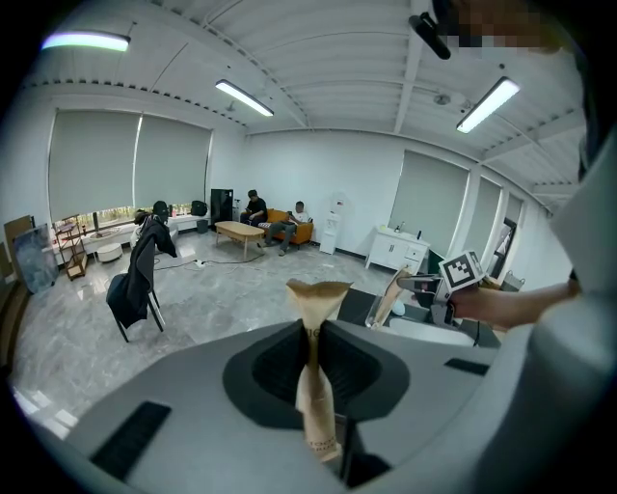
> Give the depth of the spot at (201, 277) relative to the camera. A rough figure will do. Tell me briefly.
About 1.6 m from the camera.
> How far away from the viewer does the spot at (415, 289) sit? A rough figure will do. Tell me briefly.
Around 0.3 m.
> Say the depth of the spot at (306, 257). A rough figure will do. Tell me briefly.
I'd say 2.7 m.
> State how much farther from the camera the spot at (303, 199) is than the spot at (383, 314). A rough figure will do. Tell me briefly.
Roughly 3.0 m.
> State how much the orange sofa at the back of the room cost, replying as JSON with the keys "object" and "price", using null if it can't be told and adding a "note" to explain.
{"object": "orange sofa", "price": null, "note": "The price can't be told from the photo."}
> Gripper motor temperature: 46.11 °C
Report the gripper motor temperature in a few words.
It reads 46.11 °C.
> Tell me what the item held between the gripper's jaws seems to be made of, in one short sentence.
It seems to be made of brown paper.
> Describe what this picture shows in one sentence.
A wide-angle view of a bright room with a grey marbled floor shows a gripper holding a crumpled brown item in the foreground, someone's arm with a marker-tagged device on the right, and two people seated in the background.
